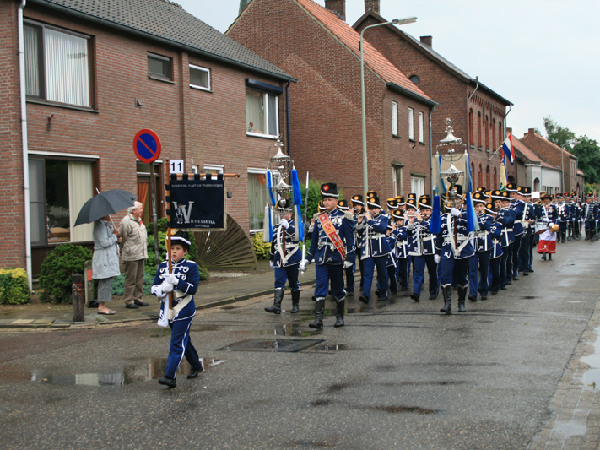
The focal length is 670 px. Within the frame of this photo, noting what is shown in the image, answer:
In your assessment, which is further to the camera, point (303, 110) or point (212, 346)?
point (303, 110)

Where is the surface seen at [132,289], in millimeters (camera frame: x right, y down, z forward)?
(-2875, 1104, 11497)

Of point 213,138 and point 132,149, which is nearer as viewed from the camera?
point 132,149

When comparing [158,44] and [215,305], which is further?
[158,44]

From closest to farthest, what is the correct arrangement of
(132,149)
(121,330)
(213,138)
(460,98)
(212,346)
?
(212,346)
(121,330)
(132,149)
(213,138)
(460,98)

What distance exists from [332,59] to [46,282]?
17.9 metres

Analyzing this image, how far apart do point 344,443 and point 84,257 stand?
8337 millimetres

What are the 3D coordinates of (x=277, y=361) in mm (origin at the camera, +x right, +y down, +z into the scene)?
(-240, 1442, 7034)

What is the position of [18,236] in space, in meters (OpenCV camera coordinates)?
(-5.42, 0.23, 12.90)

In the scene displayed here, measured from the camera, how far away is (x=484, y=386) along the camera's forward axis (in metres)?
5.89

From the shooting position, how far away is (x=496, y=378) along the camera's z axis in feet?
20.2

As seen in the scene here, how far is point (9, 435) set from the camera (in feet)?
16.3

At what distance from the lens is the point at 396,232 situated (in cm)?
1308

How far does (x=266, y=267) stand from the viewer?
18.2m

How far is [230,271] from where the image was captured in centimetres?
1706

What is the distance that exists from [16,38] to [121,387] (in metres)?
9.44

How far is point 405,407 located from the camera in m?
5.32

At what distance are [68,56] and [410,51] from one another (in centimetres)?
2789

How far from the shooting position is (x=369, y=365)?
22.2 feet

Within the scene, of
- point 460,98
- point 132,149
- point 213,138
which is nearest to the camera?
point 132,149

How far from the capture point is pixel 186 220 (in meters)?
8.50

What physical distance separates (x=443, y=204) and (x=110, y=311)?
589 centimetres

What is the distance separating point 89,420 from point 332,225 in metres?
4.72
